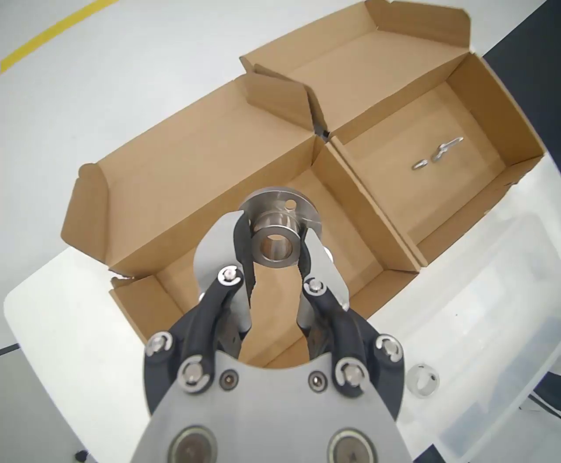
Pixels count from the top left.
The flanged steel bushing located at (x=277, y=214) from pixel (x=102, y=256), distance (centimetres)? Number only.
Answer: 25
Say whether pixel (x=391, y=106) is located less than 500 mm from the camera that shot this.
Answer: yes
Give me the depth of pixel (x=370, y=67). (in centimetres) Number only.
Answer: 33
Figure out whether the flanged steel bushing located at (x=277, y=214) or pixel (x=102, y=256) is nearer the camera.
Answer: flanged steel bushing located at (x=277, y=214)
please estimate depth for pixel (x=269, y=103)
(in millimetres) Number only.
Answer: 333
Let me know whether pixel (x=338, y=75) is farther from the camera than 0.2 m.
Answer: yes
